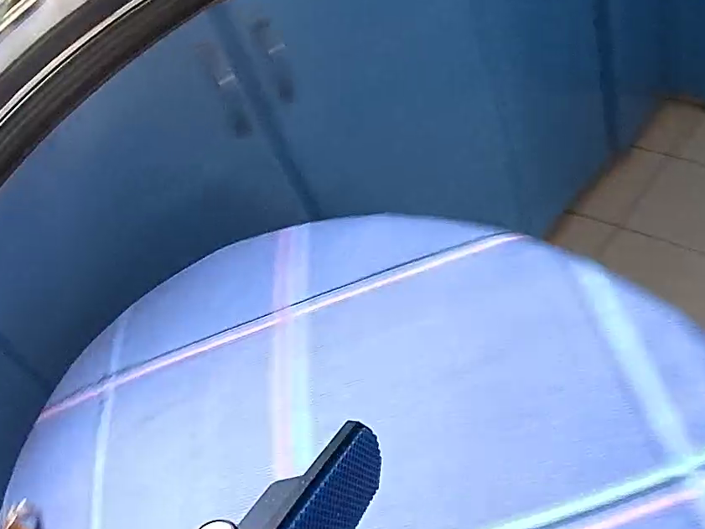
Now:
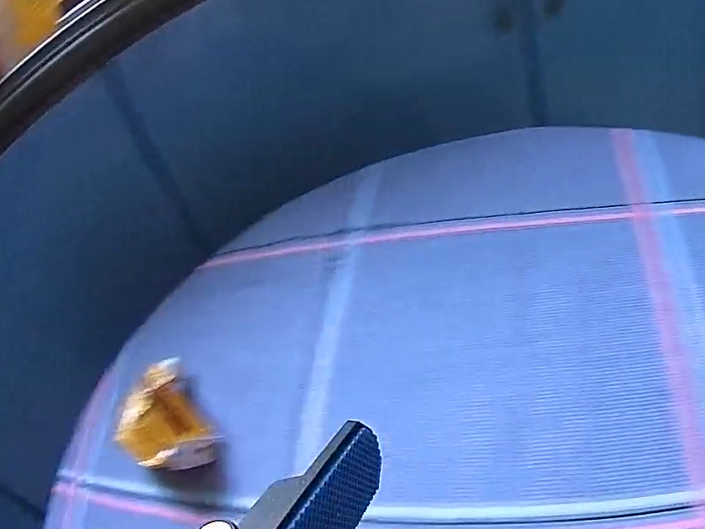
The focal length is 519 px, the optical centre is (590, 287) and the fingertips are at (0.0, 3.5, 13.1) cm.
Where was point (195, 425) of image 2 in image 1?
out of view
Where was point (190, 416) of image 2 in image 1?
out of view
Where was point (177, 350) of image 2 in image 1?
[30, 491]
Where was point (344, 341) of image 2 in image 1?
[106, 473]
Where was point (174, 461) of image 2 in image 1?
out of view
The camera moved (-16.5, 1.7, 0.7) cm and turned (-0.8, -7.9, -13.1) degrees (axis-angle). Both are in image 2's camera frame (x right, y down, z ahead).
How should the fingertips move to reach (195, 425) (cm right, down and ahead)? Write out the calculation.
Same point in image 1: out of view, so can't triangulate
Depth by eye: about 18.2 cm
Right of the camera: about -18.3 cm
Down from the camera: about 6.4 cm
From the fingertips = (right, down, depth) - fingertips = (-18.3, 6.4, 18.2) - (0.0, 3.5, 13.1) = (-18.3, 2.9, 5.1) cm
Between the fingers? no
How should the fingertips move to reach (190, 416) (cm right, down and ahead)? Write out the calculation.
Same point in image 1: out of view, so can't triangulate
Depth by eye: about 18.3 cm
Right of the camera: about -18.8 cm
Down from the camera: about 6.1 cm
From the fingertips = (right, down, depth) - fingertips = (-18.8, 6.1, 18.3) - (0.0, 3.5, 13.1) = (-18.8, 2.6, 5.2) cm
Between the fingers? no
